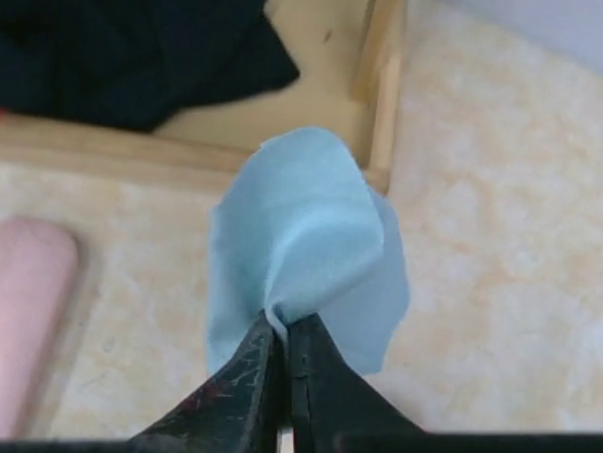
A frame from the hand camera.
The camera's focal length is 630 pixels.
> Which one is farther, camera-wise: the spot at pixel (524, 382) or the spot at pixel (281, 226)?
spot at pixel (524, 382)
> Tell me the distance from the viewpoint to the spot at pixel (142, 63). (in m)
0.449
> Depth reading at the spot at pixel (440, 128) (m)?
0.508
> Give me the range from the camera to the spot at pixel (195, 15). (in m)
0.459
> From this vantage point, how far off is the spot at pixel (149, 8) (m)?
0.450
